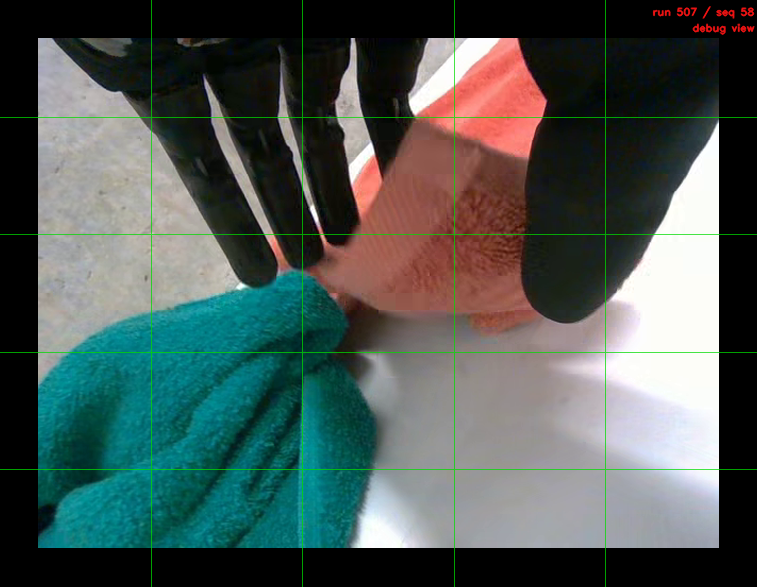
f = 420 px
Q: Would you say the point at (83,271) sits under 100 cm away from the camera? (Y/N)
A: Y
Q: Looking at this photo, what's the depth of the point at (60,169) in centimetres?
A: 51.9 cm
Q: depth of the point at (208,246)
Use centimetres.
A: 61.6 cm
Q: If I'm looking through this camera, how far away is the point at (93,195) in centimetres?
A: 53.9 cm
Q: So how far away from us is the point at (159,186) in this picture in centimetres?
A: 57.7 cm
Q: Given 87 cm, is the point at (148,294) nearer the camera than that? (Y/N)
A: Y
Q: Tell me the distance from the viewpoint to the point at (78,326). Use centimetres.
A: 54.3 cm
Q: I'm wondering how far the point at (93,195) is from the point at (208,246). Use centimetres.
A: 15.3 cm
